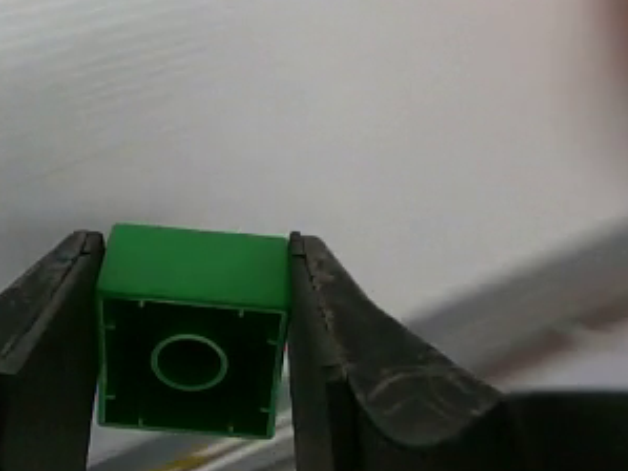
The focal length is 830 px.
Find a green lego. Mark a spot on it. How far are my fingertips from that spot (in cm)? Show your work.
Where the fingertips would meet: at (195, 250), depth ≈ 14.9 cm
Green lego: at (192, 301), depth ≈ 13.1 cm
Ahead = object depth - fingertip depth = 13.1 - 14.9 = -1.8 cm
Right of the fingertips ≈ 0.0 cm
Down from the fingertips ≈ 0.6 cm
Distance = √(ahead² + right² + down²) = √((-1.8)² + 0.0² + 0.6²) = 1.9 cm
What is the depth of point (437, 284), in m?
0.280
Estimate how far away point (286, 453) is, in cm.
28.1
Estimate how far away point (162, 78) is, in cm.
22.7
